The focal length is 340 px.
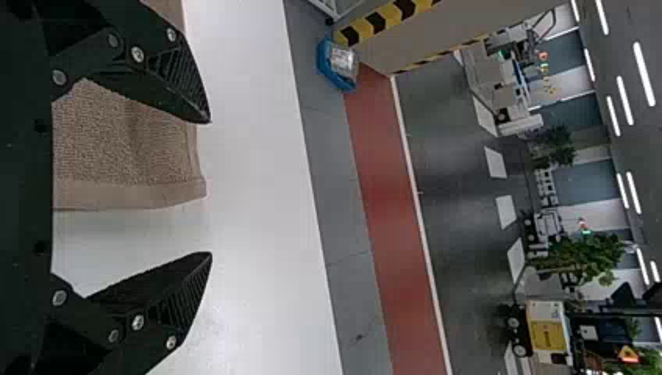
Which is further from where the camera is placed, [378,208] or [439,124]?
[439,124]

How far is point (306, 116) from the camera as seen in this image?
179.9cm

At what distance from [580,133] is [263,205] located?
49.582ft

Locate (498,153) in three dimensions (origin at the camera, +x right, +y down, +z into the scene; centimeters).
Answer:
(345.6, -68.3, 717.1)

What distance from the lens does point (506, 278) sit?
5.31 metres

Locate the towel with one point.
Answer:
(128,149)

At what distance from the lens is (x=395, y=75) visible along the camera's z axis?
3.10 metres

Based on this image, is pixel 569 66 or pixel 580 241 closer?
pixel 580 241

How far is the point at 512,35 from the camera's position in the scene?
857.1cm

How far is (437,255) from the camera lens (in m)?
3.06

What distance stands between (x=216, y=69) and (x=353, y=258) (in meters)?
1.70

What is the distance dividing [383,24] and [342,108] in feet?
1.82

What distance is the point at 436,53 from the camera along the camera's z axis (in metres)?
2.51

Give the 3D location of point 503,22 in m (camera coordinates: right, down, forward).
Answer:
(1.106, -1.079, 2.221)

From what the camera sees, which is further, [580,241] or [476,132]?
[580,241]

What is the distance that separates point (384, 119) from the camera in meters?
2.67

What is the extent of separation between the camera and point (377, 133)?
2.50 m

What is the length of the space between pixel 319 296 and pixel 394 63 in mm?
2467
